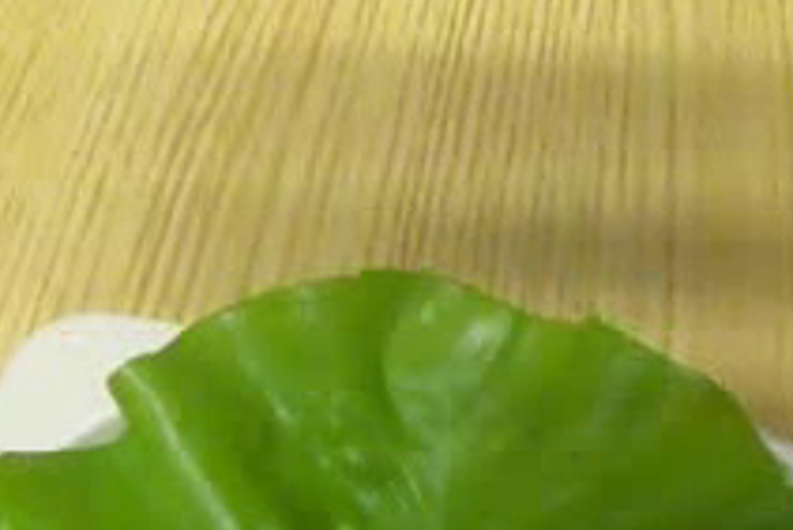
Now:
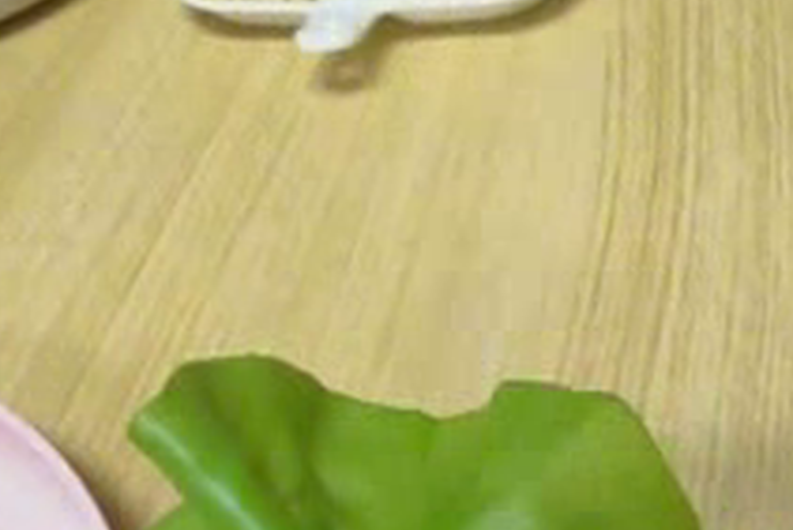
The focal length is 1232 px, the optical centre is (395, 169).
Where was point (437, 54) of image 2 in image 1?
out of view
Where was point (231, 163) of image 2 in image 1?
out of view
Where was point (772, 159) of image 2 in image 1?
out of view
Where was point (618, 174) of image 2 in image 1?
out of view
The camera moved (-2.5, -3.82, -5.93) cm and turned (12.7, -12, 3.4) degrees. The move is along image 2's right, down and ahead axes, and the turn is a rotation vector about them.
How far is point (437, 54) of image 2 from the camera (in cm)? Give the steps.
In image 1: out of view, so can't triangulate
Depth ≈ 40.4 cm
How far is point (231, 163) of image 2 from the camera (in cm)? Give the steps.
In image 1: out of view, so can't triangulate
Depth ≈ 38.4 cm
